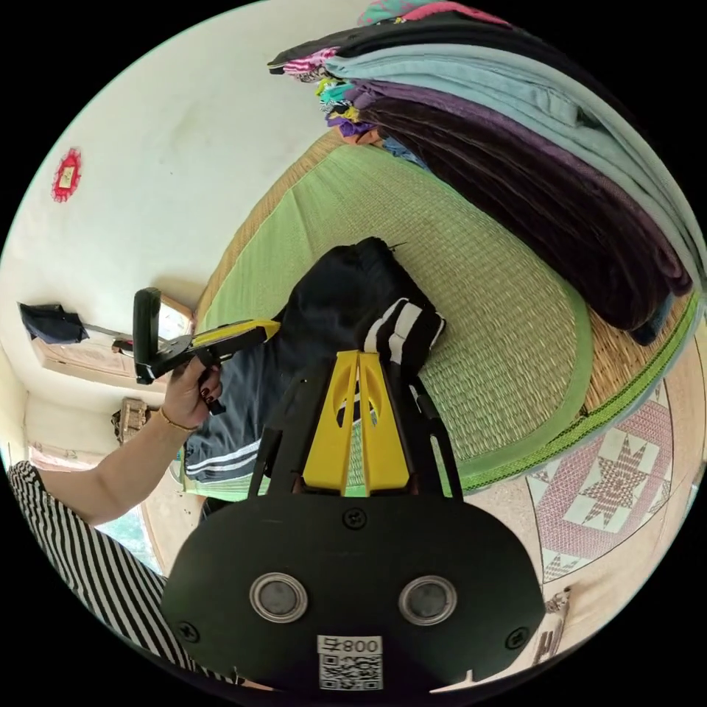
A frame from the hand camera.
1. What's the depth to the spot at (x=311, y=526)?
(A) 4.2 cm
(B) 11.4 cm
(C) 18.6 cm
(D) 6.9 cm
A
2. Could you estimate how far the spot at (x=202, y=471) is from the camera?
(A) 94.3 cm
(B) 55.4 cm
B
3. The spot at (x=456, y=426) — depth?
(A) 32.9 cm
(B) 57.5 cm
(C) 100.4 cm
(D) 18.9 cm
D
4. ok so the spot at (x=401, y=452) and the spot at (x=444, y=215), which one is further away from the camera in this shot
(A) the spot at (x=444, y=215)
(B) the spot at (x=401, y=452)
A
5. Please determine how far apart the spot at (x=456, y=426) and the spot at (x=202, y=471) are.
(A) 182.6 cm
(B) 122.5 cm
(C) 272.3 cm
(D) 82.1 cm
D
6. The spot at (x=458, y=210) is how far from the camera?
(A) 44.3 cm
(B) 90.1 cm
(C) 21.8 cm
(D) 10.7 cm
C
